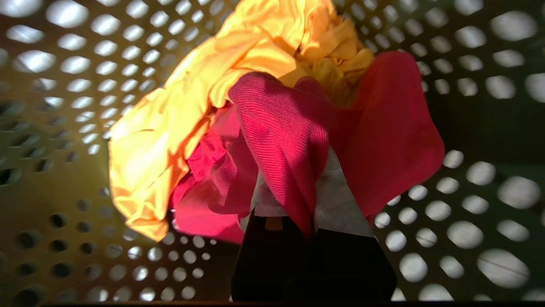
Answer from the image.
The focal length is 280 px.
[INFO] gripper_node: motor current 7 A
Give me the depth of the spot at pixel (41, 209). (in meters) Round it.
0.26
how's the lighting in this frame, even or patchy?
Patchy, with bright light on part of the fabric and the rest of the scene much darker.
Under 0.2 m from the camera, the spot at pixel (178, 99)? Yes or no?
no
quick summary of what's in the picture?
A dark gripper with grey fingers is at some red fabric, next to yellow-orange fabric, inside a basket with holes in its sides.
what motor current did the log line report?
7 A
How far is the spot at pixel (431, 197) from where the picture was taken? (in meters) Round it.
0.23
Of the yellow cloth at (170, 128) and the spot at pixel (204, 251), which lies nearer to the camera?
yellow cloth at (170, 128)
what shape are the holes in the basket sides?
Round to oval
